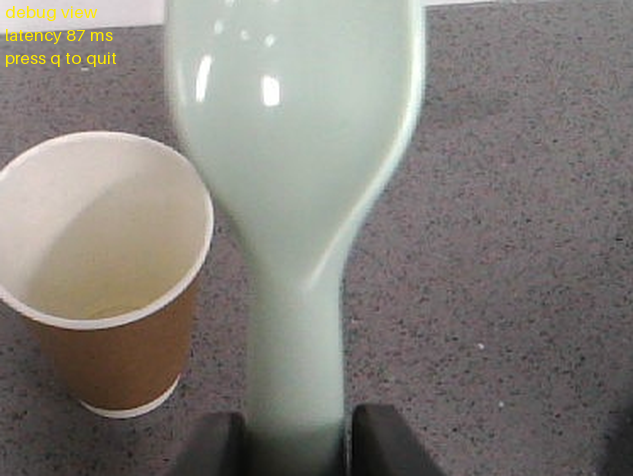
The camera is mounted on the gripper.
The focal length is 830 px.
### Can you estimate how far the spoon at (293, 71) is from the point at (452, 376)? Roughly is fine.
338 mm

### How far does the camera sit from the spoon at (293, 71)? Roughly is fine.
118 mm

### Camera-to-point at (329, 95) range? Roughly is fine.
118 mm

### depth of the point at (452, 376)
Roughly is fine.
434 mm

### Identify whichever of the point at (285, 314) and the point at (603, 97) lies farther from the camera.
the point at (603, 97)

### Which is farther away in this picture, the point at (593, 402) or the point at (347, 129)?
the point at (593, 402)

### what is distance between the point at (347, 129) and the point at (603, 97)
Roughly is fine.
484 mm

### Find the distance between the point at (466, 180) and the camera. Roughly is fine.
508 mm

